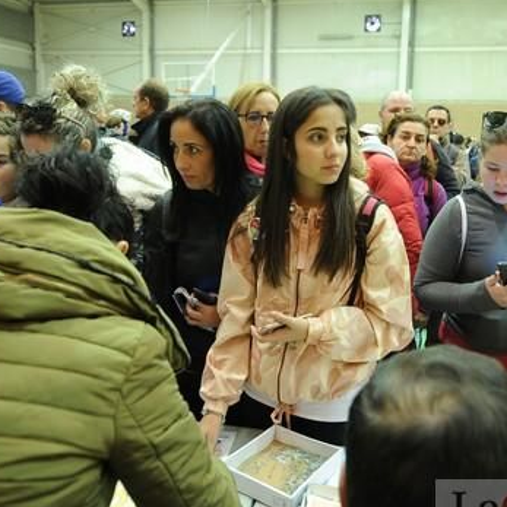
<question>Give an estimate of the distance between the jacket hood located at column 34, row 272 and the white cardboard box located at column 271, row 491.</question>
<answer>I'd say 0.63 m.</answer>
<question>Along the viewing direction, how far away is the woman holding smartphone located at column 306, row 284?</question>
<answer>It's roughly 1.45 m from the lens.</answer>
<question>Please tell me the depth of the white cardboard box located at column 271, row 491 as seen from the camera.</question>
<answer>The white cardboard box located at column 271, row 491 sits about 1.21 m away.</answer>
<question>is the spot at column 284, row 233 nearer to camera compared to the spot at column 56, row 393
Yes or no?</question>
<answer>no</answer>
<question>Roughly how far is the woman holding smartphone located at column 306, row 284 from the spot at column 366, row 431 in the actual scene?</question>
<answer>About 0.72 m.</answer>
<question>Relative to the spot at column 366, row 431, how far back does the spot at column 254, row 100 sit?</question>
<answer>Estimated 1.37 m.</answer>
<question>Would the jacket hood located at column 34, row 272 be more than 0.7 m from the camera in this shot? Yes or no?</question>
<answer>yes</answer>
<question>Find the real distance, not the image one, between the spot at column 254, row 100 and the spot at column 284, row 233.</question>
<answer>Around 0.78 m, point to point.</answer>
